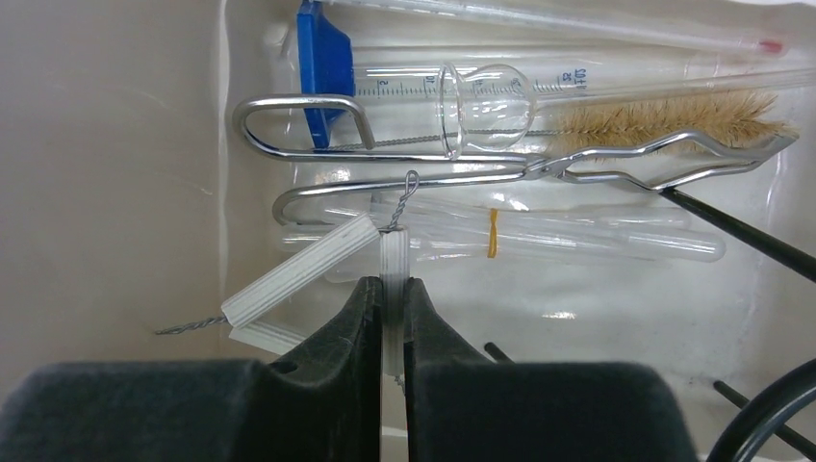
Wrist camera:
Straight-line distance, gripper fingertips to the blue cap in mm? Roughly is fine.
91

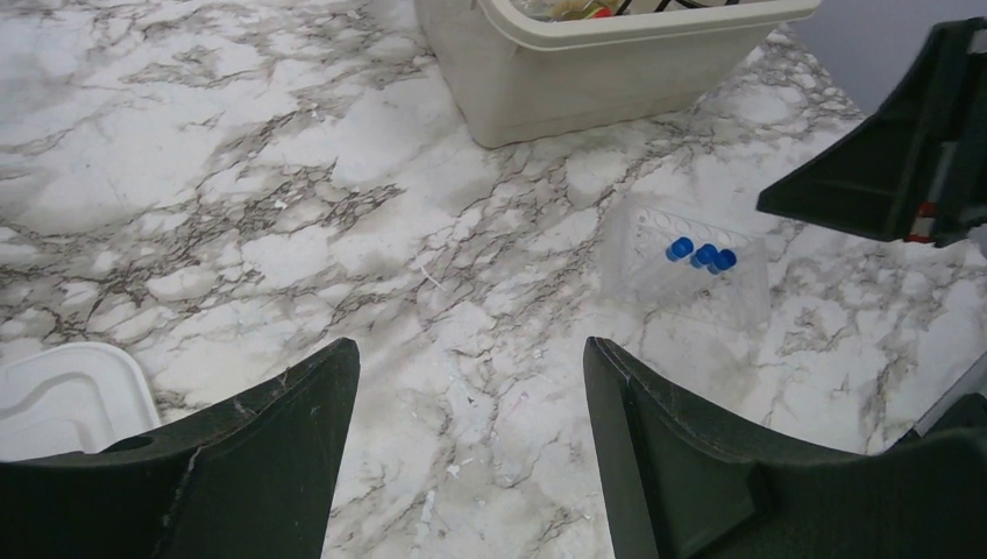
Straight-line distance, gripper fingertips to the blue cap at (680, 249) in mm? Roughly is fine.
233

